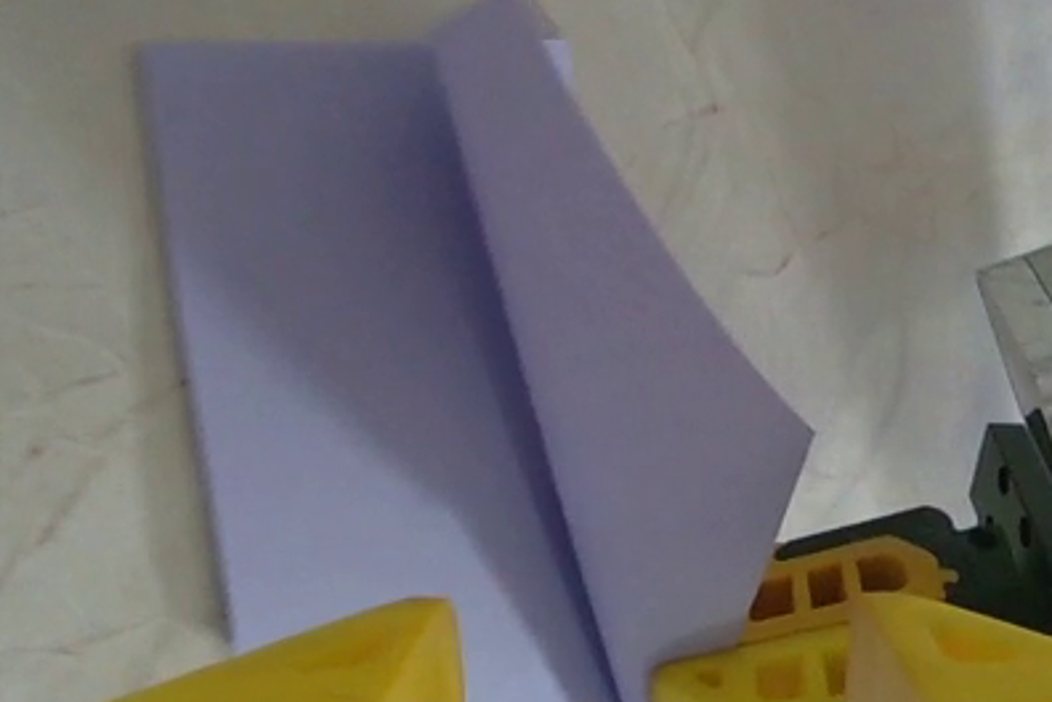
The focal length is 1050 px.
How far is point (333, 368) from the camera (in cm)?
18.0
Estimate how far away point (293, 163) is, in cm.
17.2
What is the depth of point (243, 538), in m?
0.168
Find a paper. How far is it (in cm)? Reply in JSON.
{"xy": [431, 424], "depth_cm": 19.8}
